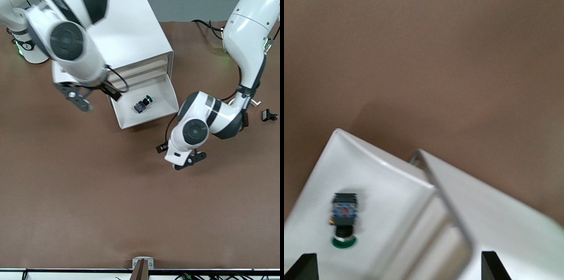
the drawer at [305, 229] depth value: 47.3cm.
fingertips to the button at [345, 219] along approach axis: 27.6cm.
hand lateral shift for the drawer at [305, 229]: Left by 17.9cm.
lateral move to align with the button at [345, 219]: Left by 10.3cm.
